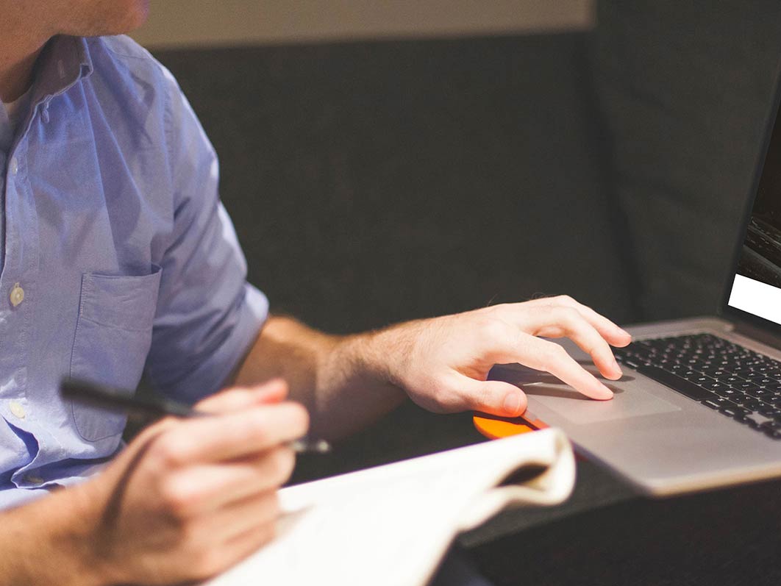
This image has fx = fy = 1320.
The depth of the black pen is 71.2 cm.
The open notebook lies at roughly 75.1 cm from the camera.
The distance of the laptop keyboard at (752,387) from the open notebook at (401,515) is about 31.0 cm.
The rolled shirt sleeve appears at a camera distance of 116.2 cm.
